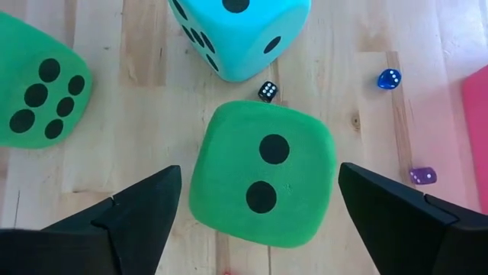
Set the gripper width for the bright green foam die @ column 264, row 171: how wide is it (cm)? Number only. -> 7.5
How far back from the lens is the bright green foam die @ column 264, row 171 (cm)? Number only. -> 13.7
